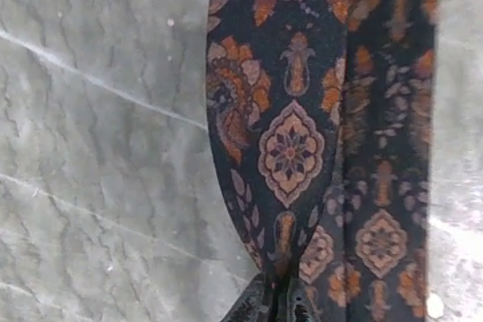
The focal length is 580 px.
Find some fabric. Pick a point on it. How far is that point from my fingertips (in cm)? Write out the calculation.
Where the fingertips would meet: at (280, 289), depth ≈ 14.9 cm
Fabric: at (323, 3), depth ≈ 14.9 cm
Forward = object depth - fingertip depth = 14.9 - 14.9 = 0.0 cm
Right of the fingertips ≈ 1.1 cm
Down from the fingertips ≈ -7.4 cm
Distance = √(forward² + right² + down²) = √(0.0² + 1.1² + (-7.4)²) = 7.5 cm
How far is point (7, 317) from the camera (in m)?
0.191
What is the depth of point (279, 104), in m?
0.156
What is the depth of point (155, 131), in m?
0.179
